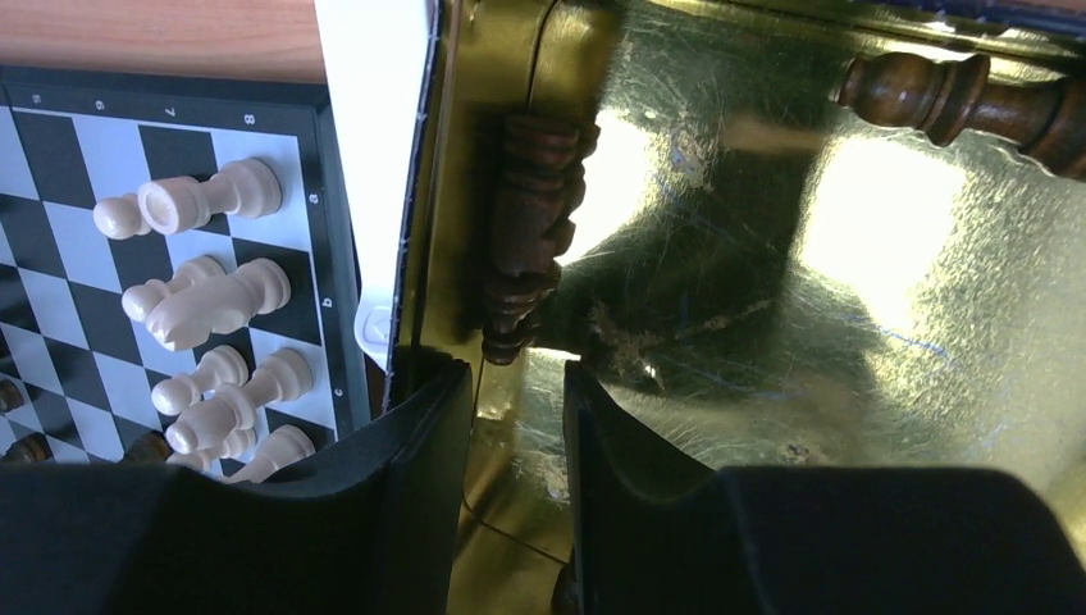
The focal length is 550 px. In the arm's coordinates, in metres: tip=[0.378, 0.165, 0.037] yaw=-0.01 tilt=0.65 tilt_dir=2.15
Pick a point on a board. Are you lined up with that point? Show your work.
Board: pixel (103, 133)
Spot straight below the gripper: (533, 358)
Gap right in the image ≈ -0.144 m
Gap up in the image ≈ 0.061 m
Image right, in the arm's axes = (cos(yaw), sin(yaw)) = (cos(-0.01), sin(-0.01)) = (1.000, -0.010)
Image up, in the arm's axes = (-sin(yaw), cos(yaw)) = (0.010, 1.000)
Move = gap right * image right + gap up * image up = -0.144 * (1.000, -0.010) + 0.061 * (0.010, 1.000) = (-0.143, 0.062) m
New position = tip + move = (0.378, 0.165) + (-0.143, 0.062) = (0.235, 0.227) m
Distance to move = sqrt((-0.143)^2 + 0.062^2) = 0.156 m
Lined up (within 0.02 m)? 0.156 >= 0.02, so no
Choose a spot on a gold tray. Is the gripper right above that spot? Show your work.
Gold tray: pixel (816, 304)
Spot straight below the gripper: (533, 358)
Gap right in the image ≈ 0.070 m
Gap up in the image ≈ 0.026 m
Image right, in the arm's axes = (cos(yaw), sin(yaw)) = (cos(-0.01), sin(-0.01)) = (1.000, -0.010)
Image up, in the arm's axes = (-sin(yaw), cos(yaw)) = (0.010, 1.000)
Move = gap right * image right + gap up * image up = 0.070 * (1.000, -0.010) + 0.026 * (0.010, 1.000) = (0.070, 0.025) m
New position = tip + move = (0.378, 0.165) + (0.070, 0.025) = (0.448, 0.190) m
Distance to move = sqrt(0.070^2 + 0.025^2) = 0.074 m
Lined up (within 0.02 m)? 0.074 >= 0.02, so no
